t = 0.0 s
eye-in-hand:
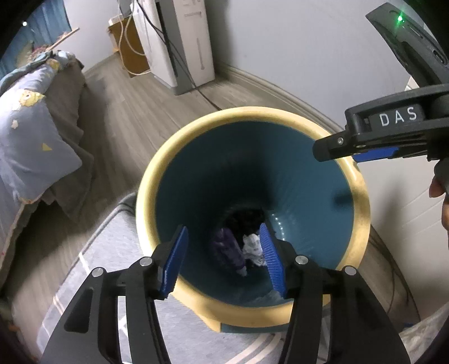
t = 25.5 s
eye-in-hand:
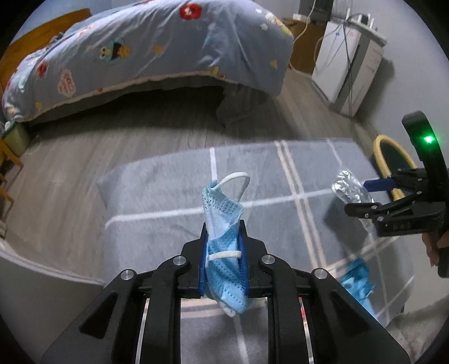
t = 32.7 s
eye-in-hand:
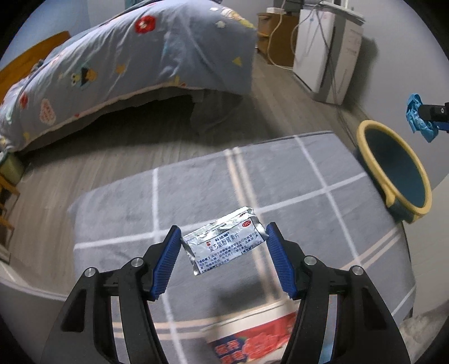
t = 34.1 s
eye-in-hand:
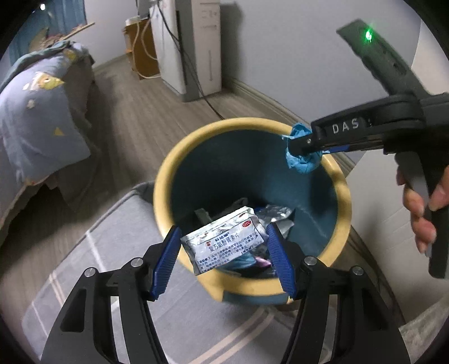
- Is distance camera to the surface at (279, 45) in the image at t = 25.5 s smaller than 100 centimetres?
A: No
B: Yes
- B
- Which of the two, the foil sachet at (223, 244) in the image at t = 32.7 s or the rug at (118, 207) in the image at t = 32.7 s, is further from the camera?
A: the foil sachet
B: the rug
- B
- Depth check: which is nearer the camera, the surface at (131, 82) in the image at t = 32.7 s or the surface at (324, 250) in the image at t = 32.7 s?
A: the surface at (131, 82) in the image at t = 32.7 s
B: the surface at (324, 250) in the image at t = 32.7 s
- B
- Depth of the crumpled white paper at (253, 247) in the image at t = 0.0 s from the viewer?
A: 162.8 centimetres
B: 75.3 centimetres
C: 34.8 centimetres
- C
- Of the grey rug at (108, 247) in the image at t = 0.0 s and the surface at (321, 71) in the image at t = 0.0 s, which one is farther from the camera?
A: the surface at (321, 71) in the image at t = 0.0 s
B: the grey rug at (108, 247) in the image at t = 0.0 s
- A
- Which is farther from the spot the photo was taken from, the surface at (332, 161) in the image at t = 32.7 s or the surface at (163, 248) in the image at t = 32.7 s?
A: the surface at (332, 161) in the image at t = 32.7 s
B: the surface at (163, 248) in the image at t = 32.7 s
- A
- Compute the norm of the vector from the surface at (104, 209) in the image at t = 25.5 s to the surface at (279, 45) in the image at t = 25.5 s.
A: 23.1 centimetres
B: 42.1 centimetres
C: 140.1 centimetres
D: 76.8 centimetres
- D
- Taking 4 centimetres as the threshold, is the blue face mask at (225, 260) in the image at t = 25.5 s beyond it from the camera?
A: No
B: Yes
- B
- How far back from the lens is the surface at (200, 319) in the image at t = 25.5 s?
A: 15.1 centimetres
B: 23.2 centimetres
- A
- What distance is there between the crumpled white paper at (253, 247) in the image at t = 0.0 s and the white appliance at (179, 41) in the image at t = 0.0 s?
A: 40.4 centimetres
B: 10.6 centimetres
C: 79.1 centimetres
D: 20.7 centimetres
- C
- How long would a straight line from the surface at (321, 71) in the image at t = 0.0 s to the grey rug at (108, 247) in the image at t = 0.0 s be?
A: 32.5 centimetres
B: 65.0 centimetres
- B
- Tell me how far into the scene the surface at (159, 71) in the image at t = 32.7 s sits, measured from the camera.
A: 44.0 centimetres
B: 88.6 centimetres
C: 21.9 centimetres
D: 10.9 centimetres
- A
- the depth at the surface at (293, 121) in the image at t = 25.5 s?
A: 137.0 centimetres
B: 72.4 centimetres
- B
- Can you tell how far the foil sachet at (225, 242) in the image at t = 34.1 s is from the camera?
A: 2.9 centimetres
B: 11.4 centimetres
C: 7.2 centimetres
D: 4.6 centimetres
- B
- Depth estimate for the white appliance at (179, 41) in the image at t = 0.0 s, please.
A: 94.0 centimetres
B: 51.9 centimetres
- B
